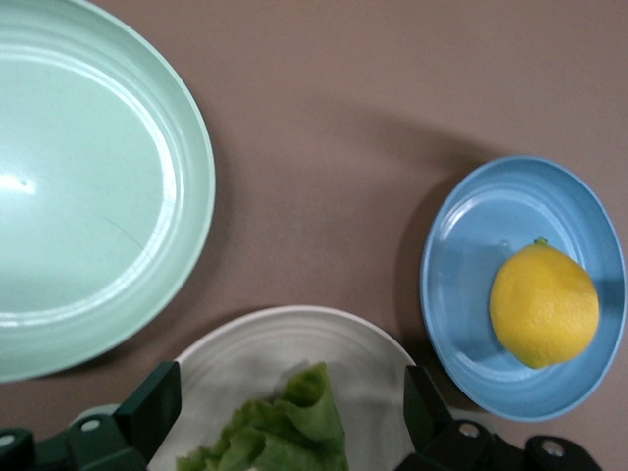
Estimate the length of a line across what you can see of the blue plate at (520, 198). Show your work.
Physical size ≈ 19.2 cm
Edges: (523, 156), (523, 420)
Size in pixels = 420 - 156 = 264 px
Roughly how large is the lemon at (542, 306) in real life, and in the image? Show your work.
Physical size ≈ 7.4 cm
Edges: (504, 346), (581, 268)
Size in pixels = sqrt((581 - 504)^2 + (346 - 268)^2) = 110 px
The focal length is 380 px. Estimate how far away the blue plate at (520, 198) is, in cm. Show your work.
Distance from the camera = focal length * physical size / size in pixels = 380 * 19.2 / 264 = 27.6 cm
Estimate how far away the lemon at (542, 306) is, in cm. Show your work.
Distance from the camera = focal length * physical size / size in pixels = 380 * 7.4 / 110 = 25.6 cm
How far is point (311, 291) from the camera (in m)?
0.253
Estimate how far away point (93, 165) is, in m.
0.213
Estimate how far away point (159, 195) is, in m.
0.222
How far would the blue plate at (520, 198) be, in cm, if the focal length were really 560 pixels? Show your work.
Distance from the camera = focal length * physical size / size in pixels = 560 * 19.2 / 264 = 40.7 cm
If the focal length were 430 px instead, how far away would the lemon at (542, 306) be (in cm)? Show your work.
Distance from the camera = focal length * physical size / size in pixels = 430 * 7.4 / 110 = 28.9 cm
